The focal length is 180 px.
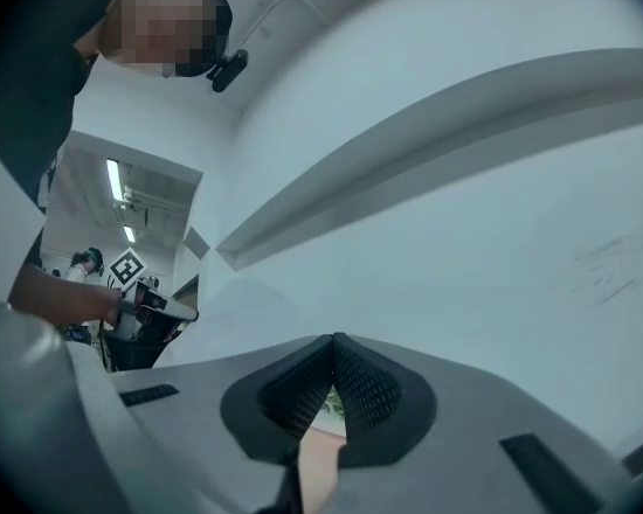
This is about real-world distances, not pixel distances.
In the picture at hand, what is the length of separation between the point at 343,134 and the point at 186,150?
1.513 metres

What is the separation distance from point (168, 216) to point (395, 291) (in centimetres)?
493.0

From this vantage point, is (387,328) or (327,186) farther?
(327,186)

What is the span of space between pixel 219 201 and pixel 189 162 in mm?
460

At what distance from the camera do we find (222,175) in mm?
1303

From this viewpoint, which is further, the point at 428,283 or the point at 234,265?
the point at 234,265

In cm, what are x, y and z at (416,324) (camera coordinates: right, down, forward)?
(23.7, 17.2, 39.9)

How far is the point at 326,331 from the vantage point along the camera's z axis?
59.0cm

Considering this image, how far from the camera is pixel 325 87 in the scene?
1.843 feet

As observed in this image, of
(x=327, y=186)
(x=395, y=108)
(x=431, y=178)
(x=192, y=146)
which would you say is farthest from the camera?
(x=192, y=146)

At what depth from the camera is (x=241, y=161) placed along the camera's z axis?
3.557 feet

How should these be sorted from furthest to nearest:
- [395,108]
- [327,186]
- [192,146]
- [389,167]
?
1. [192,146]
2. [327,186]
3. [389,167]
4. [395,108]

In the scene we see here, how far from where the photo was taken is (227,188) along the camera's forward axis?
118.4 centimetres

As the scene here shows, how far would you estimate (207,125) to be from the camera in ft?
4.320

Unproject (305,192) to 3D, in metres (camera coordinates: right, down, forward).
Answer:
(-0.061, -0.244, 0.644)

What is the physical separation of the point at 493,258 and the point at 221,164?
6.097ft

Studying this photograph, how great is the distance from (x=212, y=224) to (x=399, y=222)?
4.012 feet

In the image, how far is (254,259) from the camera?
1034 mm

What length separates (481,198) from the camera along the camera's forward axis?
32.1 cm

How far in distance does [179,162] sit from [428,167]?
1.690 metres

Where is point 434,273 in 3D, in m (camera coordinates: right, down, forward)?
(0.275, 0.044, 0.387)

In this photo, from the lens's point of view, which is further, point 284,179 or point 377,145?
point 284,179

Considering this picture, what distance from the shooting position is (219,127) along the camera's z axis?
140.4 centimetres
